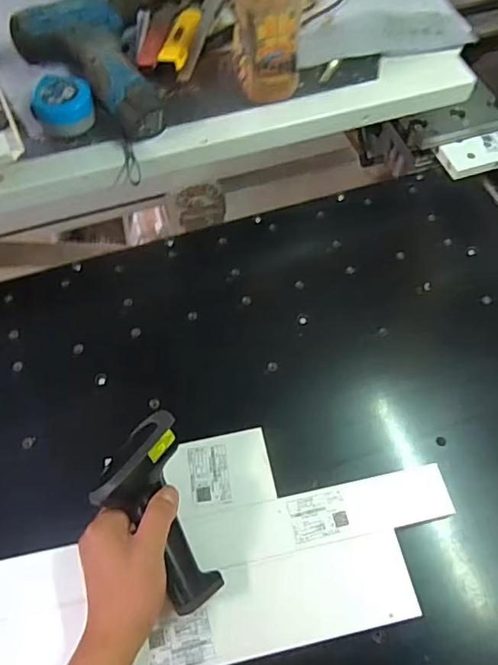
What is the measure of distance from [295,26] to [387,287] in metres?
0.314

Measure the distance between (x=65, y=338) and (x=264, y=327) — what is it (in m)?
0.243

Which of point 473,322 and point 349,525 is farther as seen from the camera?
point 473,322

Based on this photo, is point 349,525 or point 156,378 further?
point 156,378

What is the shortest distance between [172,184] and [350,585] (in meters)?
0.824

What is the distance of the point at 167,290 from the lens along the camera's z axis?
0.651 meters

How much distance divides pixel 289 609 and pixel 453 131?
0.667 m

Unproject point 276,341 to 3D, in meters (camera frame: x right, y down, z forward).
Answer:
(0.033, 0.011, 0.625)

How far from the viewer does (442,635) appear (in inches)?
18.83

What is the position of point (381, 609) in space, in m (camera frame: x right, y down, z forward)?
(0.119, 0.249, 0.460)

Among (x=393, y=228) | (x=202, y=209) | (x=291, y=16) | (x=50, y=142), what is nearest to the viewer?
(x=291, y=16)

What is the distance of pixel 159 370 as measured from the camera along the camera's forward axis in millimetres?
605

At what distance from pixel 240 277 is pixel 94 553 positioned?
36.7cm

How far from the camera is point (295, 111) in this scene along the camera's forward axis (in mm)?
602

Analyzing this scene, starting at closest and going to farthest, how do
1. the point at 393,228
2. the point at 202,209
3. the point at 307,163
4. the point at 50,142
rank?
the point at 50,142 → the point at 393,228 → the point at 202,209 → the point at 307,163

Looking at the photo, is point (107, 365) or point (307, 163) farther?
point (307, 163)

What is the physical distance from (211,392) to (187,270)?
16.8cm

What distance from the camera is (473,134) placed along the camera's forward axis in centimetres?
74.8

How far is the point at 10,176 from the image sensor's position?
573mm

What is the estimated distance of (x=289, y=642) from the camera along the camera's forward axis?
17.88 inches

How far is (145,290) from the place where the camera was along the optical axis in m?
0.654

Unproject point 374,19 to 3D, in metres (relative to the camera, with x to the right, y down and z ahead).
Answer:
(0.167, -0.415, 0.678)

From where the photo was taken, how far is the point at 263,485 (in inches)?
20.31
